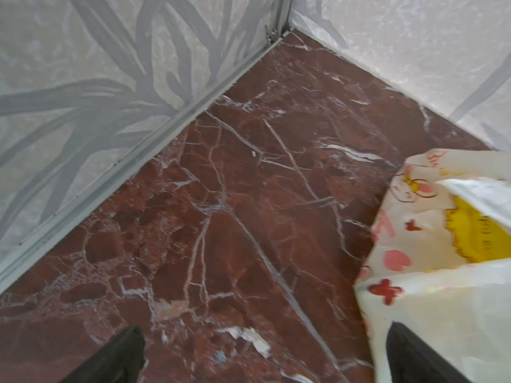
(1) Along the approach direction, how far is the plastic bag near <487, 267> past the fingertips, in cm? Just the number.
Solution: 7.1
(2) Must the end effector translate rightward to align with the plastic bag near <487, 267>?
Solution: yes
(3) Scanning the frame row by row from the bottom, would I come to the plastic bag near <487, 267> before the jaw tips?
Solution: no
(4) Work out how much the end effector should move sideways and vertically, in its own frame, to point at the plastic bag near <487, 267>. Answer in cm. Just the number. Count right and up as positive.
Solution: (16.0, -3.0)
